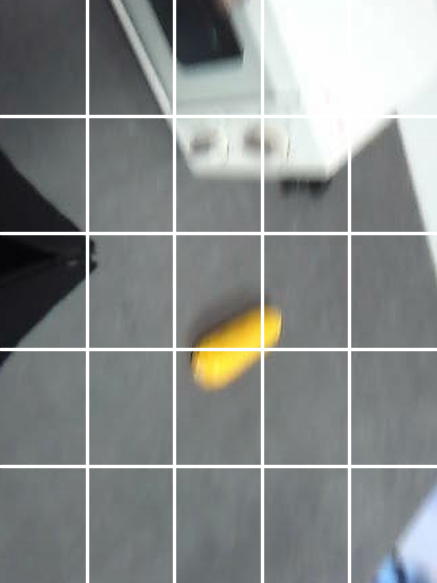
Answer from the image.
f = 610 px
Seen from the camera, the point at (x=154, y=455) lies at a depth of 66.4 centimeters.
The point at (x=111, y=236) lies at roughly 59.0 centimeters from the camera.
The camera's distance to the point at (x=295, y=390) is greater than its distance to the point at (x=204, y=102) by 27.0 centimeters.
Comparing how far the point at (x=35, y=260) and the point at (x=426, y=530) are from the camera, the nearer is the point at (x=35, y=260).
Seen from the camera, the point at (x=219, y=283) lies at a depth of 69.2 centimeters.
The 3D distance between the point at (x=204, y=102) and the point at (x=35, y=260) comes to 45.7 centimeters.
